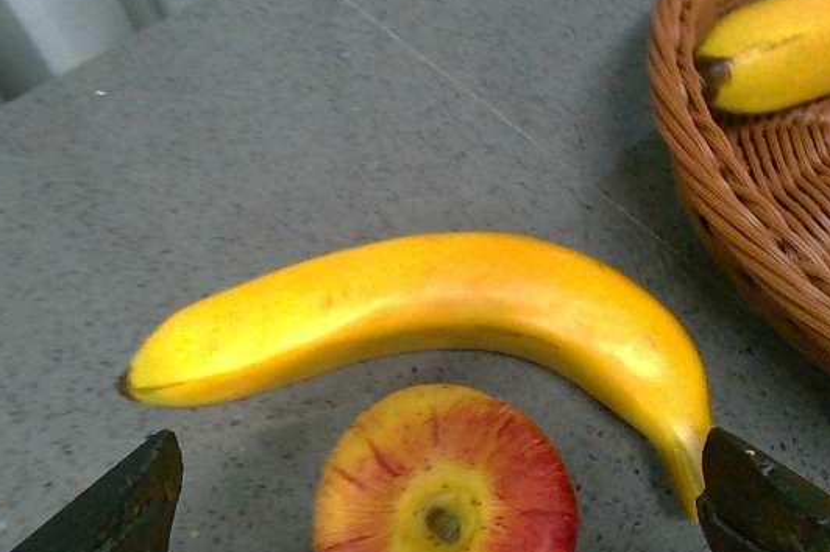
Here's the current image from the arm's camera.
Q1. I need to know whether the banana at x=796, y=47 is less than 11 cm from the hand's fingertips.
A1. no

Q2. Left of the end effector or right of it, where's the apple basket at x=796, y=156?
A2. right

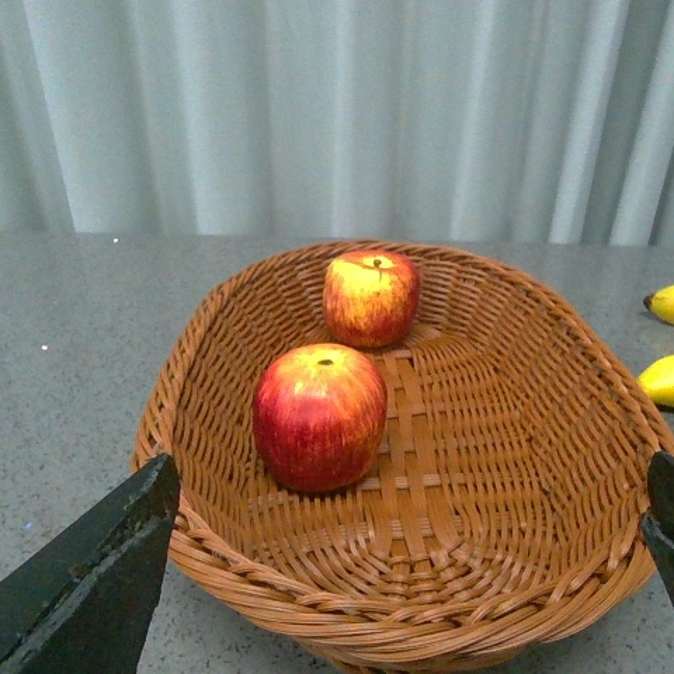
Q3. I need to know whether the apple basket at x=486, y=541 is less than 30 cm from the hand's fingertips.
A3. yes

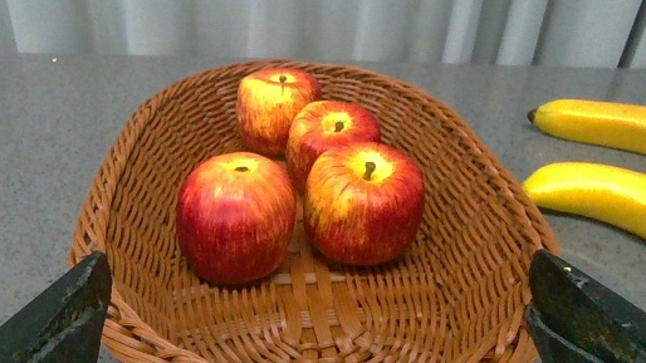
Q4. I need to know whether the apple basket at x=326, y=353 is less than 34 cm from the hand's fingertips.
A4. yes

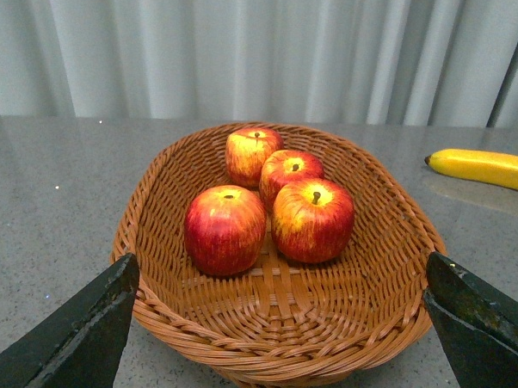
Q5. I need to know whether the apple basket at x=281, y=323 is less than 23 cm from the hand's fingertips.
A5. yes

